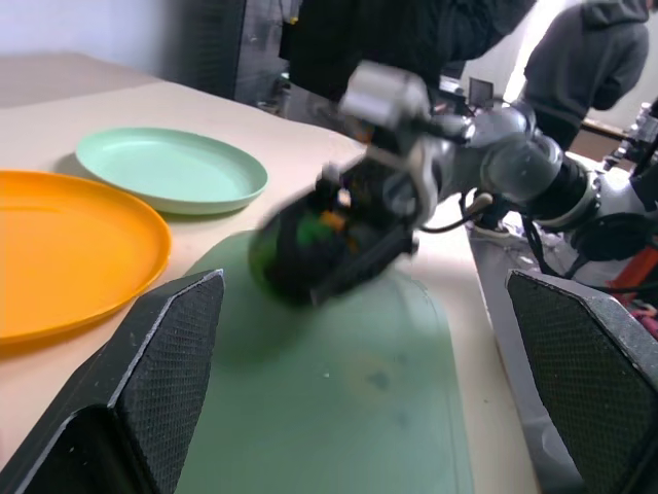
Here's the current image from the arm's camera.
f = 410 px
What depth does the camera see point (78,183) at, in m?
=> 0.349 meters
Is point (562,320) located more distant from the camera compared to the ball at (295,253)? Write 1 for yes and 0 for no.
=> 0
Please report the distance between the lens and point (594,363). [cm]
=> 6.9 centimeters
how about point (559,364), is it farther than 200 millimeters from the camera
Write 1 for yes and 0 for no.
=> 0
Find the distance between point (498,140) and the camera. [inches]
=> 12.5 inches
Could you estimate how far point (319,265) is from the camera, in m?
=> 0.230 meters
